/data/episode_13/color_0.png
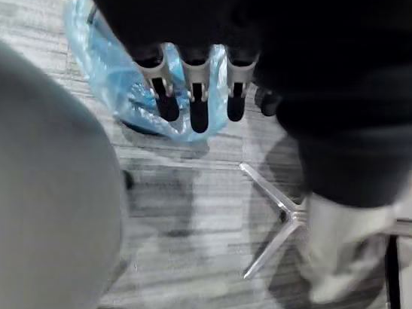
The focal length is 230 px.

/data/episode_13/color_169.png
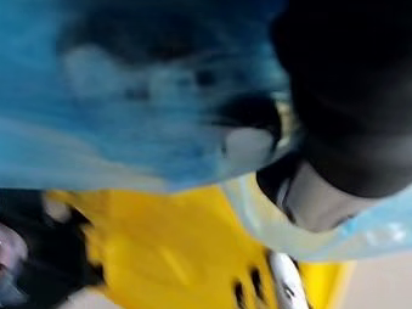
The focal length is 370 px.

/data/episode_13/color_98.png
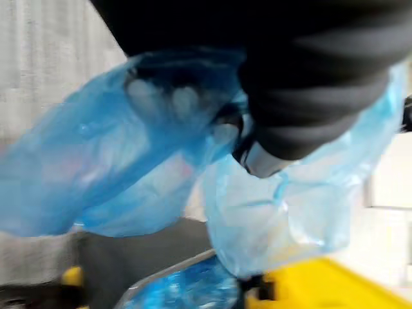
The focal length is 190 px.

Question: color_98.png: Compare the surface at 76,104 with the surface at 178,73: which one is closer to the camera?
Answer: The surface at 178,73.

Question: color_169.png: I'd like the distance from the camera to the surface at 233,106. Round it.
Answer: 10 centimetres.

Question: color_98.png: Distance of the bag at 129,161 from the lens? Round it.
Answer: 11 centimetres.

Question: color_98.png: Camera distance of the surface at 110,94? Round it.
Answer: 10 centimetres.

